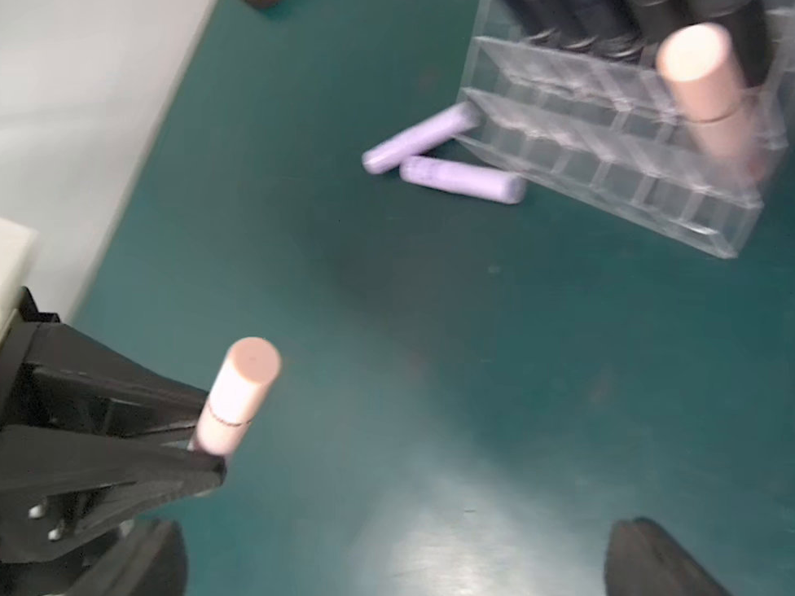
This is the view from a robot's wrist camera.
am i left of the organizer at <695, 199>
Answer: Yes
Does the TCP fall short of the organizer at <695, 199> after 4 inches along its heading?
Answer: Yes
